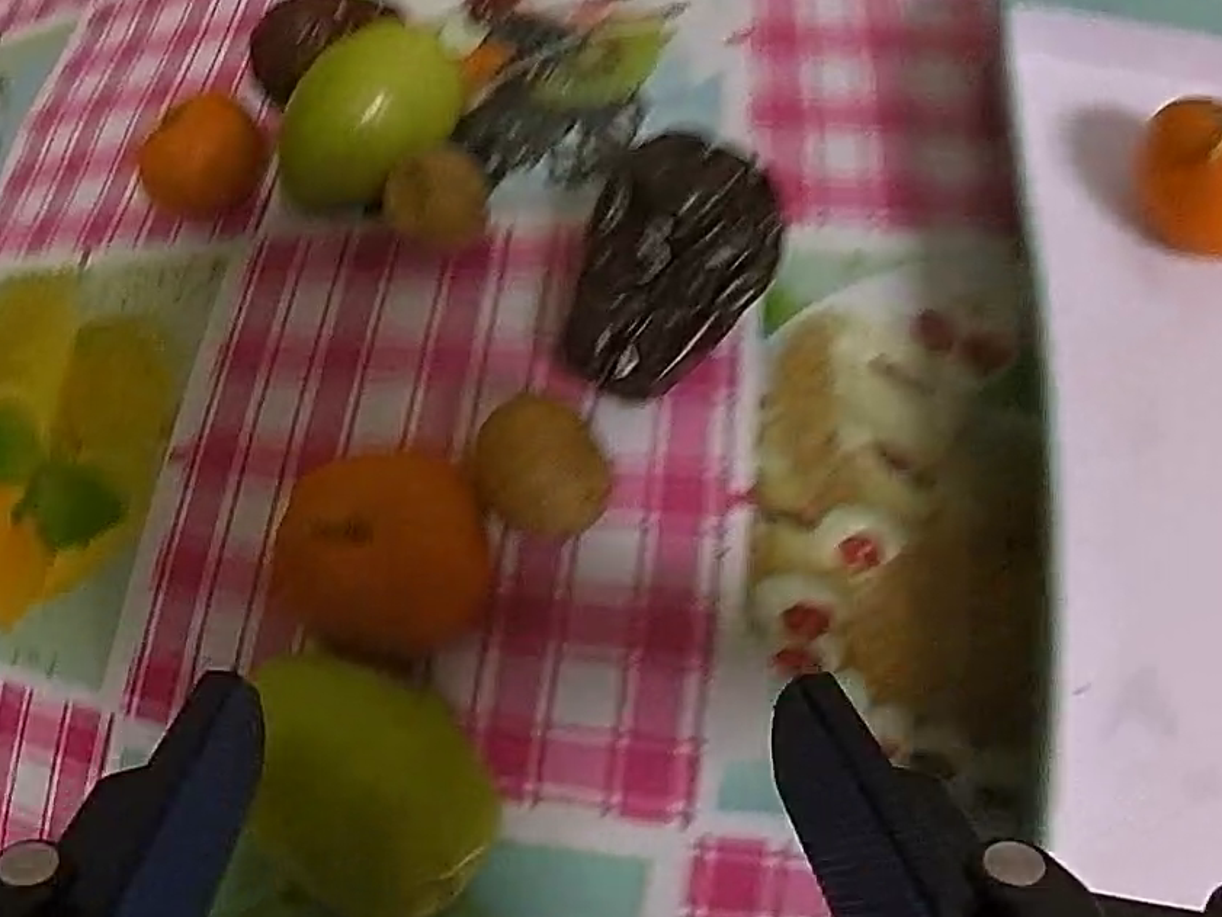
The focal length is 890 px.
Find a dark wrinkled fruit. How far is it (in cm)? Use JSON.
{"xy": [688, 227], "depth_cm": 16.0}
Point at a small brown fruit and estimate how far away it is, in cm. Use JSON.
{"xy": [533, 462], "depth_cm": 15.7}
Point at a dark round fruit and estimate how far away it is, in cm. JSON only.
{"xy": [300, 23], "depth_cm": 21.3}
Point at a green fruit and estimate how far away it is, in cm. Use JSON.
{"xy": [372, 811], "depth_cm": 13.0}
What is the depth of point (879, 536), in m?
0.157
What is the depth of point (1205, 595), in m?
0.131
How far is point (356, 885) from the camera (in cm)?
12.9
